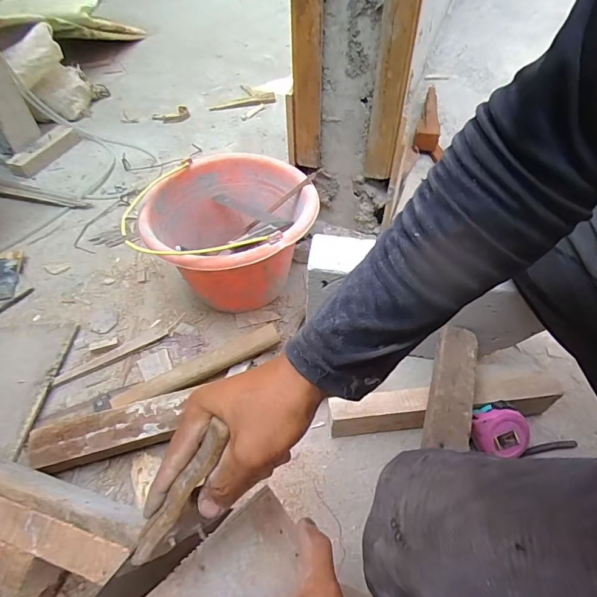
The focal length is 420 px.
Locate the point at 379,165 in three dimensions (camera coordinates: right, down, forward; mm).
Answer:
(152, -249, 780)

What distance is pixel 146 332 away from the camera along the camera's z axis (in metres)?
0.77

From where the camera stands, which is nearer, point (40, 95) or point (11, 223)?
point (11, 223)

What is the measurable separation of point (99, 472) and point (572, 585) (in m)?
0.59

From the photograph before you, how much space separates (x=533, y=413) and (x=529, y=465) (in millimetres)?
429

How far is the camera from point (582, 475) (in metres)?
0.28

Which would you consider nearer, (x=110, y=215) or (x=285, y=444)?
(x=285, y=444)

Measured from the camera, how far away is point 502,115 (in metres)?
0.25

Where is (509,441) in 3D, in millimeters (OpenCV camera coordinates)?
(296, 200, 585)

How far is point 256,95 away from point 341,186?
2.311 ft

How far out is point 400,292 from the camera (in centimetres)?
28.1

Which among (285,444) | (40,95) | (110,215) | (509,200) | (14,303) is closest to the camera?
(509,200)

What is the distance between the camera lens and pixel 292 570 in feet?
1.15

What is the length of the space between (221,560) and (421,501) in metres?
0.20

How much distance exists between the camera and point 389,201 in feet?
2.75

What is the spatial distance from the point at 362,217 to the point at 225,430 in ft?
2.25

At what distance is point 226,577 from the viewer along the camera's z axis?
0.35 metres

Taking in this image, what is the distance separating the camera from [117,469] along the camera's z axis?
2.015ft

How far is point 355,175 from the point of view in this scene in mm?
823

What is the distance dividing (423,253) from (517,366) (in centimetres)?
54.0

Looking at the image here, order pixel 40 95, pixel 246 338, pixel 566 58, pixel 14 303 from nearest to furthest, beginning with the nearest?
pixel 566 58, pixel 246 338, pixel 14 303, pixel 40 95

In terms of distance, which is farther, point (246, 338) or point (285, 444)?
point (246, 338)

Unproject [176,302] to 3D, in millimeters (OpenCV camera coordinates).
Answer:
(-239, 8, 820)
